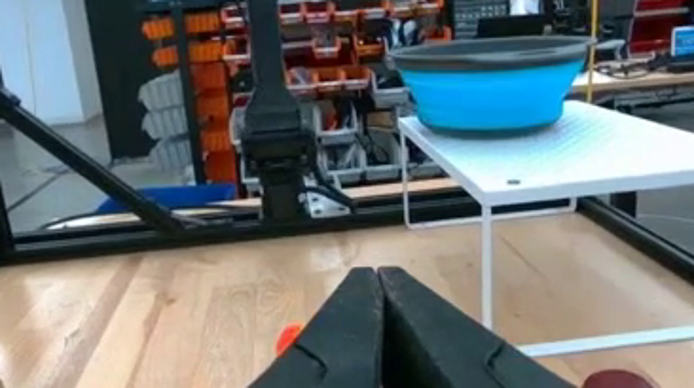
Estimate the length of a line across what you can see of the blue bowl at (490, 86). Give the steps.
True size ≈ 14.6 cm
Edges: (410, 90), (573, 80)
Apparent size = √((573 - 410)² + (90 - 80)²) = 163 px
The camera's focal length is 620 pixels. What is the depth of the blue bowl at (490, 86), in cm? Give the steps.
Distance from the camera = focal length × true size / apparent size = 620 × 14.6 / 163 = 55.5 cm
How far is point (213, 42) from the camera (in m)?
2.591
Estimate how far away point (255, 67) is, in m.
0.739
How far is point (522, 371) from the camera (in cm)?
6.7
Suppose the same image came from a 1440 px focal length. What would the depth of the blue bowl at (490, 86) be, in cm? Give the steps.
Distance from the camera = focal length × true size / apparent size = 1440 × 14.6 / 163 = 129.0 cm
